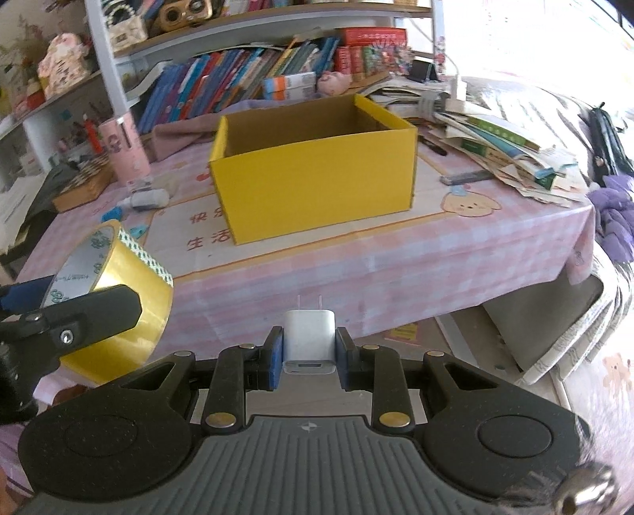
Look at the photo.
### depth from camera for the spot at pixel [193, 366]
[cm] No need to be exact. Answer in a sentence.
Along the camera's viewing axis, the spot at pixel [193, 366] is 9 cm out.

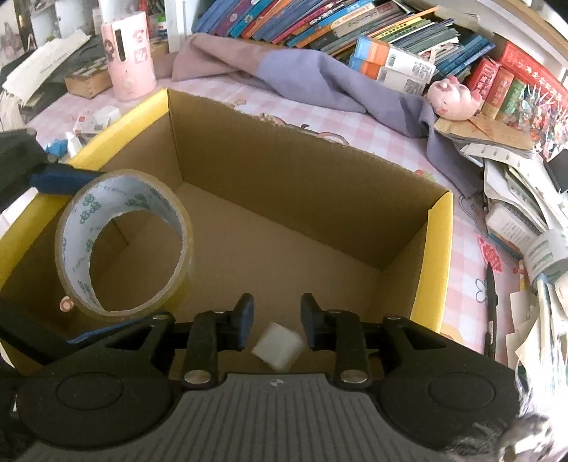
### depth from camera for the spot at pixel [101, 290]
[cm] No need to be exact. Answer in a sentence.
Along the camera's viewing axis, the spot at pixel [101, 290] is 21 cm out.

